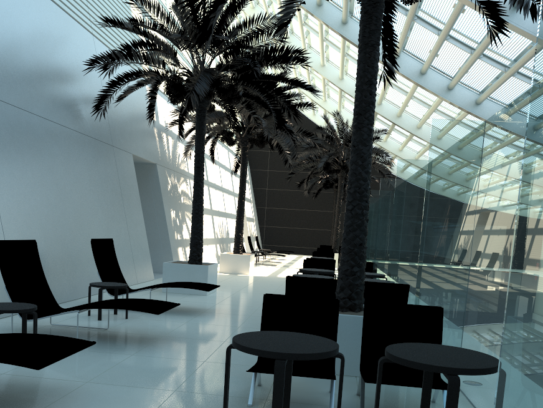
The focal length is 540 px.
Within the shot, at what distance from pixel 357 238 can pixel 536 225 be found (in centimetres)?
338

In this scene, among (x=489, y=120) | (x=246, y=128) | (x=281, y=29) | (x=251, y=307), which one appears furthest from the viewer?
(x=246, y=128)

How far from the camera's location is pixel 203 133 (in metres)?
12.3

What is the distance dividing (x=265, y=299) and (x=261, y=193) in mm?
31996

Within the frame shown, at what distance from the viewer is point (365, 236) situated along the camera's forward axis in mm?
6102

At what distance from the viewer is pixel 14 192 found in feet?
28.0

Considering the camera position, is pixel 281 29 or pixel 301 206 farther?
pixel 301 206

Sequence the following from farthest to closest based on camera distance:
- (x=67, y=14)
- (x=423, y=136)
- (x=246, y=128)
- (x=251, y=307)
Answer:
(x=423, y=136)
(x=246, y=128)
(x=67, y=14)
(x=251, y=307)

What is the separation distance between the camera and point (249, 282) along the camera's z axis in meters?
14.9

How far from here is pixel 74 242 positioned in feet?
33.3

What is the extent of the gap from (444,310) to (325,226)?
3098 cm

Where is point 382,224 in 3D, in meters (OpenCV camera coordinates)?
(2.26, 0.42, 11.14)

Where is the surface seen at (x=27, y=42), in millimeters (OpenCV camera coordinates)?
(-4279, -2786, 10094)

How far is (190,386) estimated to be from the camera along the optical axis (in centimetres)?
477

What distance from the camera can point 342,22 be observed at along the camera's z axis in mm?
18010

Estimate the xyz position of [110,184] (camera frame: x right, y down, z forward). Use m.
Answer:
(-3.64, -0.41, 12.49)

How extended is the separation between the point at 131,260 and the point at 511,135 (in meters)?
9.90

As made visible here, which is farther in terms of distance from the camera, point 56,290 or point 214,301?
point 214,301

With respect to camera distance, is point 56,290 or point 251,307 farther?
point 251,307

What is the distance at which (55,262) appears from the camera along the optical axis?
928 centimetres

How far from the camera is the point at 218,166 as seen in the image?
26.2 metres

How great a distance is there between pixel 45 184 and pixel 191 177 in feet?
35.5

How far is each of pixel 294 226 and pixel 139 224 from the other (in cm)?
2331
